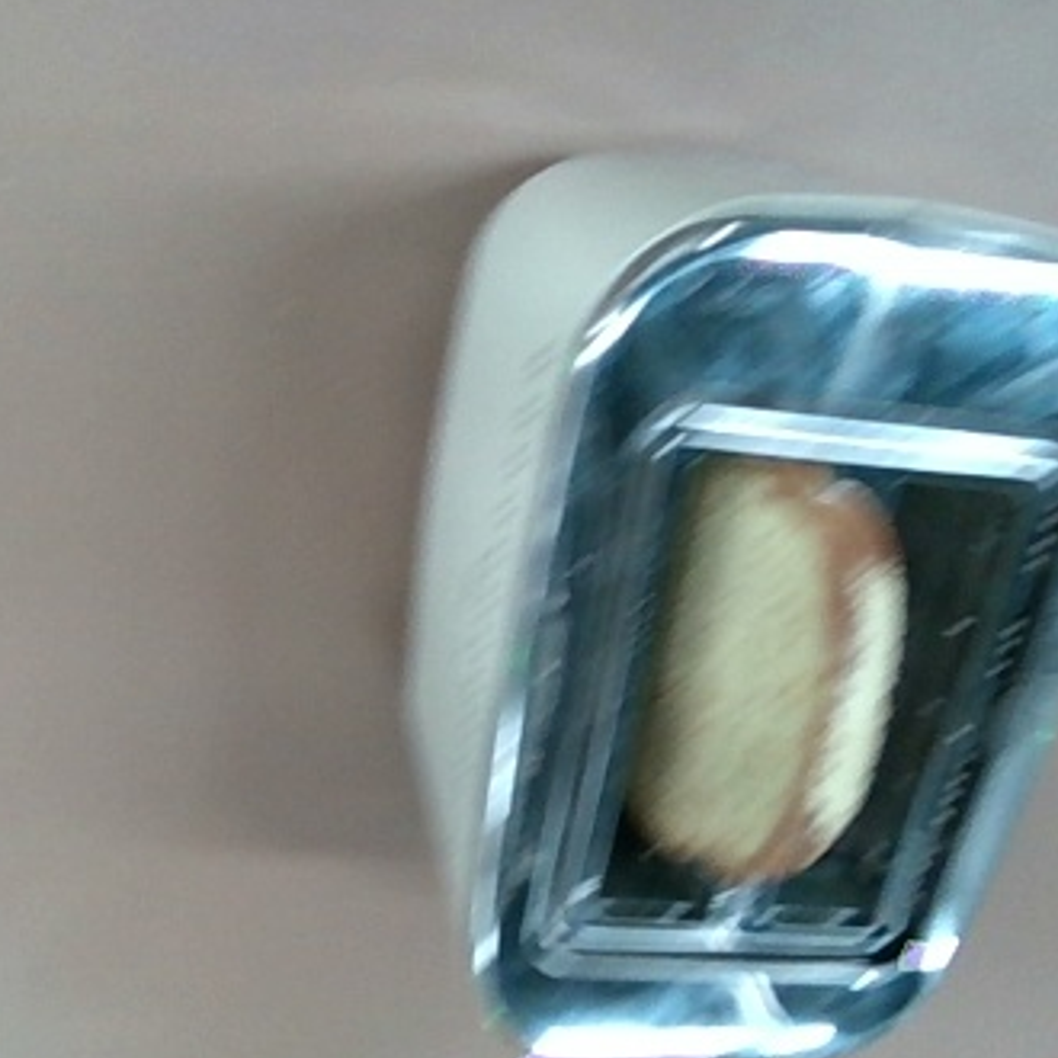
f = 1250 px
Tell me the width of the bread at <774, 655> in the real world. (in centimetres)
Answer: About 5.9 cm.
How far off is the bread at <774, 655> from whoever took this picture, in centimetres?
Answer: Around 30.1 cm.
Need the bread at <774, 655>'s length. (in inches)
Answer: I'd say 4.3 in.
